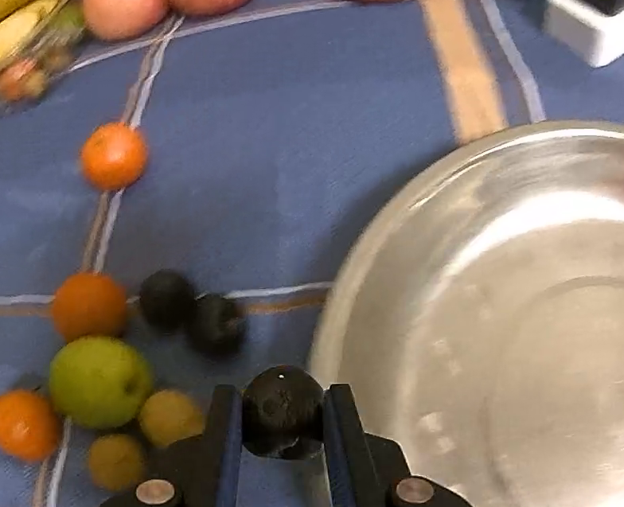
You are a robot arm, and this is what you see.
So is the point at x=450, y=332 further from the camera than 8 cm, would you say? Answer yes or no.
Yes
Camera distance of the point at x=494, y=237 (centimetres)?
20.0
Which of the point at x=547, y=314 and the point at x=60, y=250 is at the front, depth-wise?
point at x=547, y=314
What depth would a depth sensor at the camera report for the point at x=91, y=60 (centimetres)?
35.3
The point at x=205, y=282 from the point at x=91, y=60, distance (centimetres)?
25.6
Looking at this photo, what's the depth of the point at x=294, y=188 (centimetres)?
23.8
